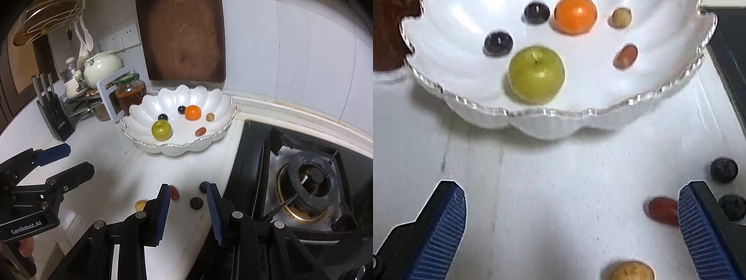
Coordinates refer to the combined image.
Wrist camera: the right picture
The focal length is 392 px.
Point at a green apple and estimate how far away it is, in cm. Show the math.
Pixel: (535, 74)
Edges: (508, 67), (563, 85)
Size in the image = sqrt((563 - 508)**2 + (85 - 67)**2) = 58 px
Physical size ~ 4.7 cm
Depth = focal length * physical size / size in the image = 392 * 4.7 / 58 = 31.8 cm
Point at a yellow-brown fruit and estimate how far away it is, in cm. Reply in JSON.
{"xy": [630, 278], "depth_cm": 20.8}
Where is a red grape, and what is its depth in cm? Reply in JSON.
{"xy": [659, 209], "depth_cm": 25.3}
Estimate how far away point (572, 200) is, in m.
0.276
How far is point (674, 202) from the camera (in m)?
0.253
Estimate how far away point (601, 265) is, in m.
0.237
